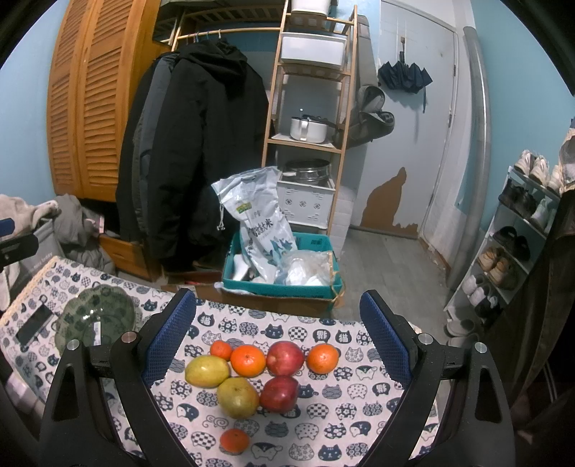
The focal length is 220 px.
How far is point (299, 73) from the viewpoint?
0.801m

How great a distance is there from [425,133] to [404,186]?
467 mm

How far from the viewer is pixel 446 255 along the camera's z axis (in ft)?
4.464

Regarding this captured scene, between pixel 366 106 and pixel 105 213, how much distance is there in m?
1.374

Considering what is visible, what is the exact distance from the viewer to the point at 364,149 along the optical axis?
3.295 feet

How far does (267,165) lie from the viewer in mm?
887

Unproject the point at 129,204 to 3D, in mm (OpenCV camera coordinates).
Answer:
(-539, -102, 669)

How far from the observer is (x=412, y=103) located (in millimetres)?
1189

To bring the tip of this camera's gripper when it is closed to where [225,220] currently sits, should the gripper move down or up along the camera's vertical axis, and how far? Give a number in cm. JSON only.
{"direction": "up", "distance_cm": 7.6}

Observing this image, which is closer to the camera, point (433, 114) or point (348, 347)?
point (348, 347)

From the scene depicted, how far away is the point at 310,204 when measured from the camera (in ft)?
2.695

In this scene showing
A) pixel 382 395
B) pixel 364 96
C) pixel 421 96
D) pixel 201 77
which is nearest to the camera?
pixel 382 395

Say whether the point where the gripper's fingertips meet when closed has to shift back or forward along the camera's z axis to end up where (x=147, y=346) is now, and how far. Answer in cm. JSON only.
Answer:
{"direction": "back", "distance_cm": 6.3}

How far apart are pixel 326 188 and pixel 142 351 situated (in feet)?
2.533

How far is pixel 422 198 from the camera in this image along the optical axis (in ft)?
5.045

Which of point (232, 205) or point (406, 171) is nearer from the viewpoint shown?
point (232, 205)

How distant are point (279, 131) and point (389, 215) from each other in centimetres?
117.3

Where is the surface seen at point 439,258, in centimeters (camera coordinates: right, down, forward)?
(127.9, 20.6, 141.4)

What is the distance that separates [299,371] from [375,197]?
4.973 ft

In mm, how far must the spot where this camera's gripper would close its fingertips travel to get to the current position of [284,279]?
530

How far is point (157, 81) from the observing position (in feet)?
1.732

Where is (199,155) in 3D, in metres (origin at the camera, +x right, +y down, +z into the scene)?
(-0.242, -0.236, 0.626)

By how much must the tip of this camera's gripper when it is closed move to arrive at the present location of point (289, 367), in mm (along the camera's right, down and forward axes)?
(19, 200, 208)

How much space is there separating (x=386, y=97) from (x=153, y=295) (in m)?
1.702

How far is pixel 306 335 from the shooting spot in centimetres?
44.5

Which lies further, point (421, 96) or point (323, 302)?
point (421, 96)

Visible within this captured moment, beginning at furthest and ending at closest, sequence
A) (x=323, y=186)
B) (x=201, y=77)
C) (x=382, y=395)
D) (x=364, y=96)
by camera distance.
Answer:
(x=323, y=186) > (x=364, y=96) > (x=201, y=77) > (x=382, y=395)
